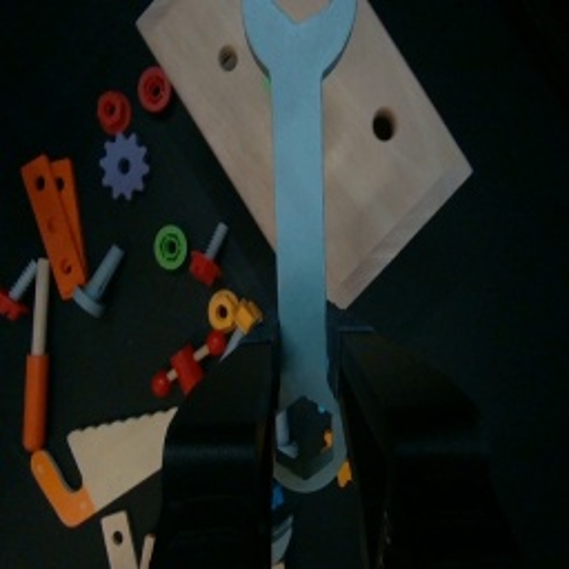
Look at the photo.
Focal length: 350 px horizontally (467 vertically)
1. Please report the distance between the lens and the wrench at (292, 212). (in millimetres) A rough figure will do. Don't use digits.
one hundred twenty-six millimetres
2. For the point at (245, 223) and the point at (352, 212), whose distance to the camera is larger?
the point at (245, 223)
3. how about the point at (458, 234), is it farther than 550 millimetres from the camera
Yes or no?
no
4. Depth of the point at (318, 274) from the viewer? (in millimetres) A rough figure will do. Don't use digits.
one hundred twenty-eight millimetres
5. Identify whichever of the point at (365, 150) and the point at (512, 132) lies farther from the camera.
the point at (512, 132)
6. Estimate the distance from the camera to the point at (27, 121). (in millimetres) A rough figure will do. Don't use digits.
three hundred seventy-two millimetres
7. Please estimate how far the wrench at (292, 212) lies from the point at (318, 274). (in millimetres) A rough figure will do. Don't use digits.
nineteen millimetres
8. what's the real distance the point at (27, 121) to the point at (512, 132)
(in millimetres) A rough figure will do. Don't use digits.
five hundred five millimetres
